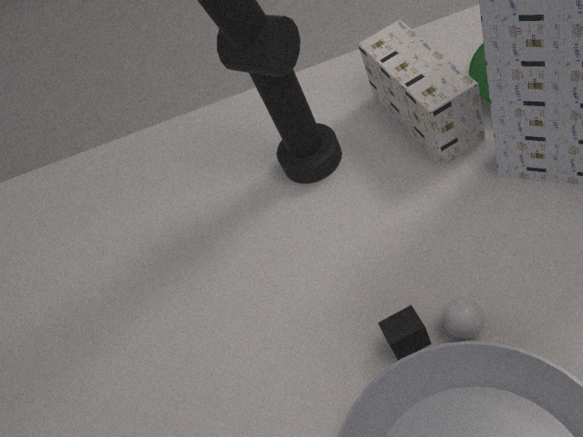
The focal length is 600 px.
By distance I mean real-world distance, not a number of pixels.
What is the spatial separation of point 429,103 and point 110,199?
0.496m

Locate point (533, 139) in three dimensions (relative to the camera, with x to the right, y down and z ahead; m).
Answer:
(0.249, -0.082, 0.624)

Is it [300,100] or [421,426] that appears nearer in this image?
[421,426]

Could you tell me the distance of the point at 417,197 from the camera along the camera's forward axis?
71.6 centimetres

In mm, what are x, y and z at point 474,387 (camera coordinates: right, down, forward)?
(171, 157, 562)

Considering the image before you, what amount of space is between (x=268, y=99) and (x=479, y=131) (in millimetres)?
253

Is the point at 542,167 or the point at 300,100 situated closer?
the point at 542,167

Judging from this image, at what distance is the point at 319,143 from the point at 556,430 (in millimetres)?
418

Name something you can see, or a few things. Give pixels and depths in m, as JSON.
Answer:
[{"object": "block", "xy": [405, 332], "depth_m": 0.578}, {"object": "box", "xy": [424, 92], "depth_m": 0.680}]

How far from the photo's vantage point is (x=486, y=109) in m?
0.759

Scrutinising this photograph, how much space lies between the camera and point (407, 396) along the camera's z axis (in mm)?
567

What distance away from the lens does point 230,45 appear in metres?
0.642

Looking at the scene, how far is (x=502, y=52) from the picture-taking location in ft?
1.801

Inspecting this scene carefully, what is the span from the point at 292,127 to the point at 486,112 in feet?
0.810

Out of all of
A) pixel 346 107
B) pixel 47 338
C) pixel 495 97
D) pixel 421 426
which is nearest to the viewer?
pixel 421 426

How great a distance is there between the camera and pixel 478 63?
783 mm

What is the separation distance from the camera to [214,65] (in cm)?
214.2

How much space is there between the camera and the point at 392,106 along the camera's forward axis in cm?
78.4
